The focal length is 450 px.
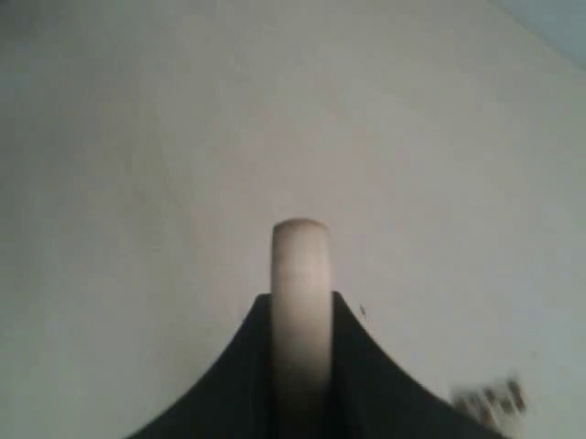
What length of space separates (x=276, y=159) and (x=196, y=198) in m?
0.097

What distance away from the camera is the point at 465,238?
43.1cm

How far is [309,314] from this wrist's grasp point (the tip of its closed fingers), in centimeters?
3.6

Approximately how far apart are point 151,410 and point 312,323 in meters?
0.337

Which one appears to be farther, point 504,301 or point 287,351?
point 504,301

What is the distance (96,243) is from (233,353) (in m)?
0.415

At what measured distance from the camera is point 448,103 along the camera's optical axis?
529 millimetres

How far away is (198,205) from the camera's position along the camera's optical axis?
1.568 ft

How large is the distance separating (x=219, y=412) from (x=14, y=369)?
415mm

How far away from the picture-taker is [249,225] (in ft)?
1.505

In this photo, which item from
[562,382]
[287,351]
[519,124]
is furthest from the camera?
[519,124]

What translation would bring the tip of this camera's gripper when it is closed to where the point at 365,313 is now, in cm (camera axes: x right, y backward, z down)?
(6.4, -27.7, 6.4)

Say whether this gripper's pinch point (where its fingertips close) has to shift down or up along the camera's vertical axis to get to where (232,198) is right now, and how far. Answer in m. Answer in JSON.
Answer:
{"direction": "up", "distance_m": 0.037}

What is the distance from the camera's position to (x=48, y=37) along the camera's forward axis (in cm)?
66.2

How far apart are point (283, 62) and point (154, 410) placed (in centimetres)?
42.9

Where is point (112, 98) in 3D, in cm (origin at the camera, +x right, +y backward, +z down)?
(-22.9, -58.0, -13.3)

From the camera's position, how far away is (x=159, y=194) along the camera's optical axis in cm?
49.0

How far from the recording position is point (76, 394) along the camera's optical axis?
38.0 centimetres

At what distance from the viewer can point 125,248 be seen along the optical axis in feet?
1.495

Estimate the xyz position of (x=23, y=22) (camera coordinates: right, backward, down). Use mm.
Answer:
(-406, -689, -273)

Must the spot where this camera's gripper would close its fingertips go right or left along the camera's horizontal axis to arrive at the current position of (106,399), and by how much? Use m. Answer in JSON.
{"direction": "left", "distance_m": 0.154}

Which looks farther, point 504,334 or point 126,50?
point 126,50

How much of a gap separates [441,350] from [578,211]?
200 mm

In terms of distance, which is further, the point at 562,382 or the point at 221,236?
the point at 221,236

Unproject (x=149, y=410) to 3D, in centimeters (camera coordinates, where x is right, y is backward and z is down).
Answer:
(-11.4, -36.7, 16.8)

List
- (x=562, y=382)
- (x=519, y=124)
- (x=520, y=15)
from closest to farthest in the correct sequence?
(x=562, y=382), (x=519, y=124), (x=520, y=15)

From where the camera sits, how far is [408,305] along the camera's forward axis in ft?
1.306
